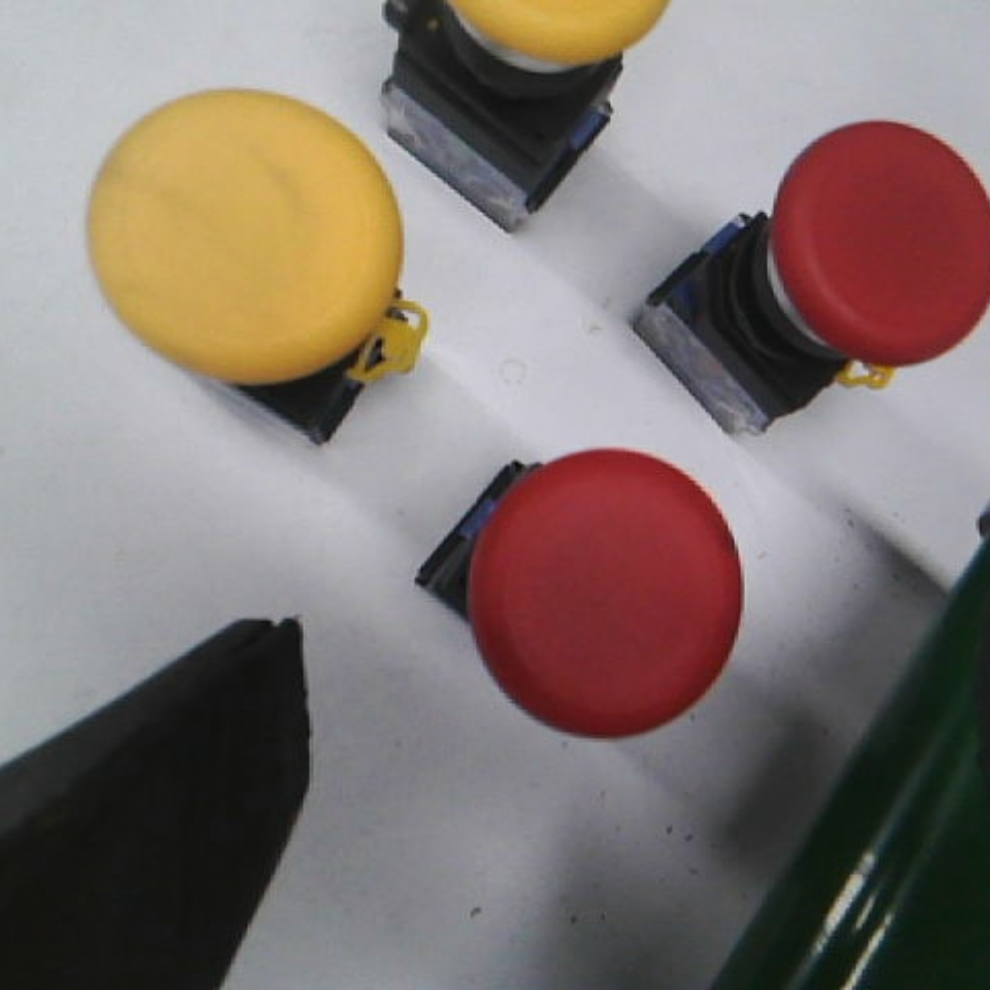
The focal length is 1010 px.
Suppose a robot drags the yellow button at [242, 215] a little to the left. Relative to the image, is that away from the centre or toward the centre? Away from the centre
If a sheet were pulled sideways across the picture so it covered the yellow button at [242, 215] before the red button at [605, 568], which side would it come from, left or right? Left
